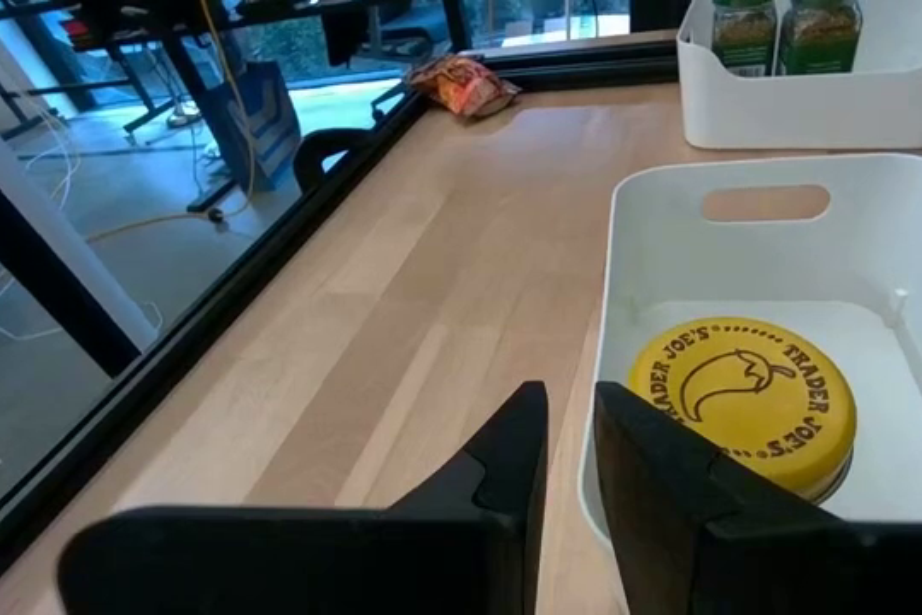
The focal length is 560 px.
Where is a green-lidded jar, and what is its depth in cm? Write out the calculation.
Location: (746, 62)
Edge pixels: (712, 38), (776, 38)
Size in pixels = 776 − 712 = 64 px
Physical size ≈ 4.3 cm
Distance from the camera = focal length × physical size / size in pixels = 560 × 4.3 / 64 = 37.6 cm
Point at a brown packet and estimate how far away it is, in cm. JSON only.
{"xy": [455, 79], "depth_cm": 58.9}
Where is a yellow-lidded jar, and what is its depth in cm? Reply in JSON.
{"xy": [728, 373], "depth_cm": 13.1}
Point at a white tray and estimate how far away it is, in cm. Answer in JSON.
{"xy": [886, 108], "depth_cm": 36.8}
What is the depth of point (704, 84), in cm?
40.1
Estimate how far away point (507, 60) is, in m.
0.626
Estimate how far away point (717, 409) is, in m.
0.124
